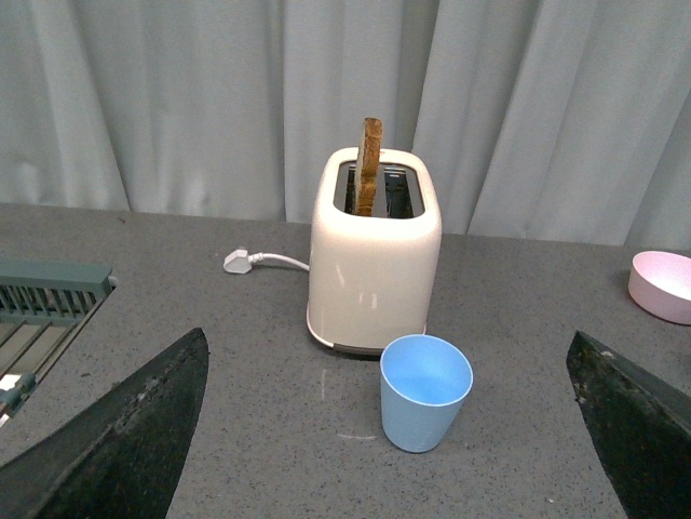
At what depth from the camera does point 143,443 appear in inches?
2.87

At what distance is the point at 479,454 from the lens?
15.20 inches

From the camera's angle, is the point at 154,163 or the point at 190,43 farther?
the point at 154,163

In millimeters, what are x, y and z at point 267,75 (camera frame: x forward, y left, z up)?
(616, 112, 273)

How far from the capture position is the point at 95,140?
0.660 meters

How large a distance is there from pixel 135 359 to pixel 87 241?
11.47 inches

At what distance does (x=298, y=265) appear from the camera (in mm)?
595

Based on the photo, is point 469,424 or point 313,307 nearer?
point 469,424

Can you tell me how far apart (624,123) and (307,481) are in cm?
62.6

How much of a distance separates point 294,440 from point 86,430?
0.347 m

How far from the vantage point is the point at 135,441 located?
71mm

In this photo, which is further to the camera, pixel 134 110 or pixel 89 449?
pixel 134 110

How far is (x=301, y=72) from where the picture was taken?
599mm

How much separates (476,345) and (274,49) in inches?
18.88

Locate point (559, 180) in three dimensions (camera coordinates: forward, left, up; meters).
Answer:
(0.663, -0.333, 0.133)

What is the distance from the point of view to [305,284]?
0.580m

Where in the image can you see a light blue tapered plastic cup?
(423, 396)

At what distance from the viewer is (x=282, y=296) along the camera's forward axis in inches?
21.97
